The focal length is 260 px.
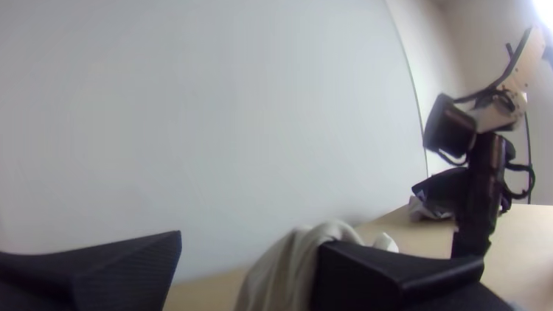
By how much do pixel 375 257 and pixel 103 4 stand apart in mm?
854

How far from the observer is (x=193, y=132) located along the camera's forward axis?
63.2 cm

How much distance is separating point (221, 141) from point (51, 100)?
0.49m

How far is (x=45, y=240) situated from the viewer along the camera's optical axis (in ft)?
1.39

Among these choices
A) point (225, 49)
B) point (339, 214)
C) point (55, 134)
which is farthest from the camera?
point (339, 214)

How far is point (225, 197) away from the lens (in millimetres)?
659

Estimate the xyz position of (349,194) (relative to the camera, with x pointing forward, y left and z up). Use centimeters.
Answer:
(86.2, -26.0, -13.1)

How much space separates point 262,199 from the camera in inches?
27.83

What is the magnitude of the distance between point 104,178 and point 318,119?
65.1cm

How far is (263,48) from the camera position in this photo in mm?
743

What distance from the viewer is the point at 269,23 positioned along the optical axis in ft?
2.50

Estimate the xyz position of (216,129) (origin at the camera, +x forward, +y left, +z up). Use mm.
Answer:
(660, 158, 71)

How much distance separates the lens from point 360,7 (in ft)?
3.25

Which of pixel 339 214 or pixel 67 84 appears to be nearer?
pixel 67 84

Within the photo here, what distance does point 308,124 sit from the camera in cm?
79.5

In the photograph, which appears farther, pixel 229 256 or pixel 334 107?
pixel 334 107

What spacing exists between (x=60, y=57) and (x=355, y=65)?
999 mm

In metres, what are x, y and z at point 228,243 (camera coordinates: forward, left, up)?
(0.652, 0.127, -0.239)

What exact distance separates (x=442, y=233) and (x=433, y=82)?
3.548 ft

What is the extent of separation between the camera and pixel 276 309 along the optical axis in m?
0.08

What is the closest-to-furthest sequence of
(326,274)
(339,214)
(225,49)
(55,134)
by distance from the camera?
1. (326,274)
2. (55,134)
3. (225,49)
4. (339,214)

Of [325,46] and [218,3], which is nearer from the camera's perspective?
[218,3]

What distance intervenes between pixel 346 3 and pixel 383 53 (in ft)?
0.90
